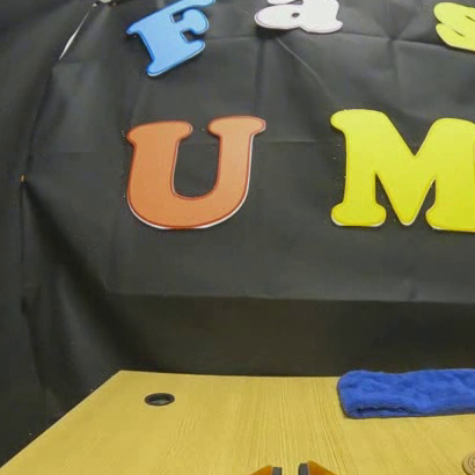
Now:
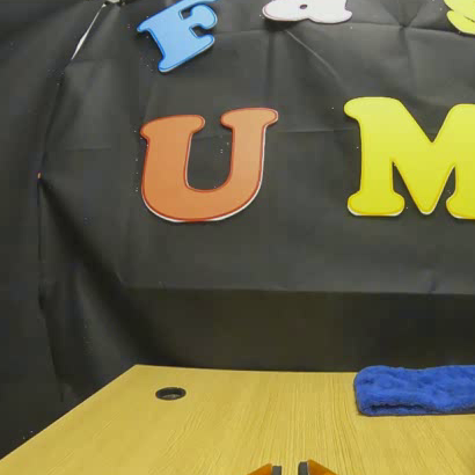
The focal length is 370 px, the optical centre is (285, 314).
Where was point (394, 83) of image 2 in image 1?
[380, 96]
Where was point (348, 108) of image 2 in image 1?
[334, 119]
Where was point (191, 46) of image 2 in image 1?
[181, 51]
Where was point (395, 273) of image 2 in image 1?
[376, 282]
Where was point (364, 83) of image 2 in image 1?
[351, 95]
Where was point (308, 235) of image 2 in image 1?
[292, 244]
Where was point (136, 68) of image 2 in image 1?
[124, 71]
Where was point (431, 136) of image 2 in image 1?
[414, 149]
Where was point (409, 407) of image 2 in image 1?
[392, 409]
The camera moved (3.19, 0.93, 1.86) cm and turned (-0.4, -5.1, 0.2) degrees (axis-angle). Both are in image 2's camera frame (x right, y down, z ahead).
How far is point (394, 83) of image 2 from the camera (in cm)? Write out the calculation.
Same point in image 1: (380, 96)
Lens distortion: too large to triangulate
Depth by eye ≈ 62.4 cm
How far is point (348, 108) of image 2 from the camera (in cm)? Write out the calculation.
Same point in image 1: (334, 119)
Lens distortion: too large to triangulate
Depth by eye ≈ 64.4 cm
